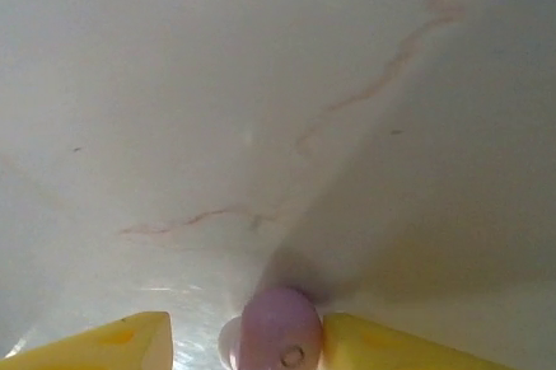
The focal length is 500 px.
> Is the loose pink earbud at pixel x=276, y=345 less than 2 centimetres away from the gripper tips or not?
yes
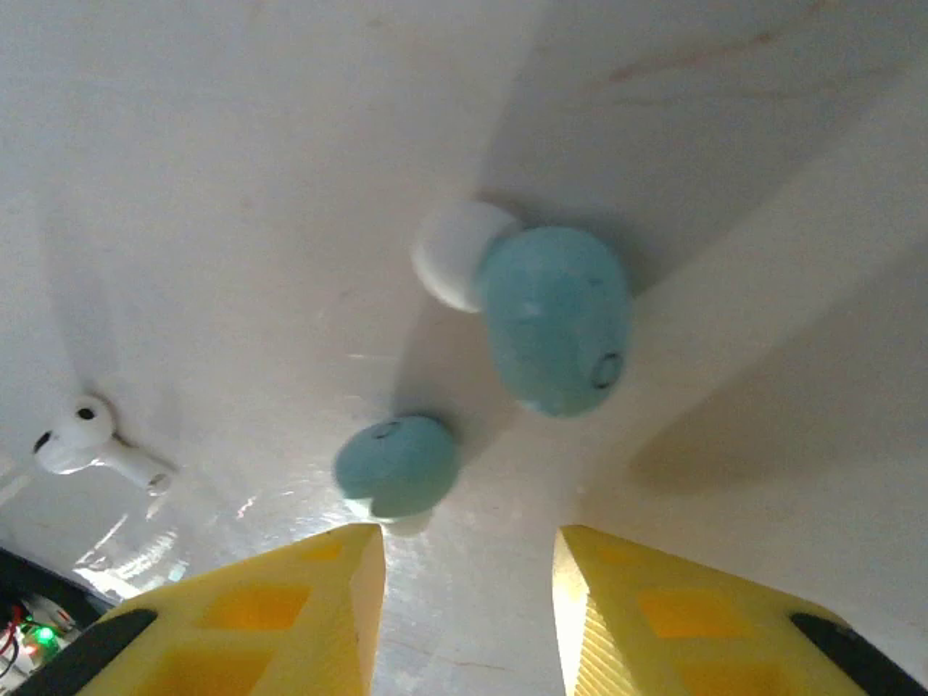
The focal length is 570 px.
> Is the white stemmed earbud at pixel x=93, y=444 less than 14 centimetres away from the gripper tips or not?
yes
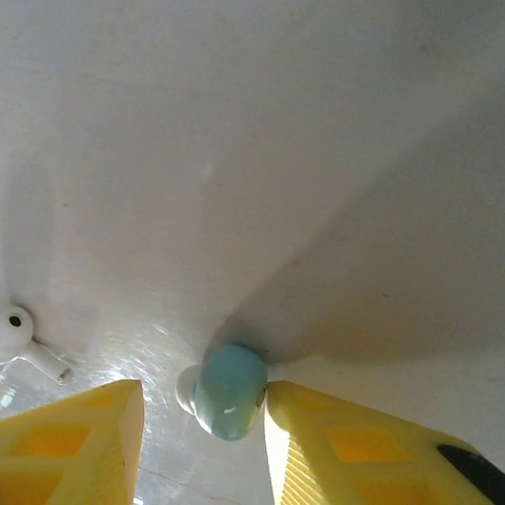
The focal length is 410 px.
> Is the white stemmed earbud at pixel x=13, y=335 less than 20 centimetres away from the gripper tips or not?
yes
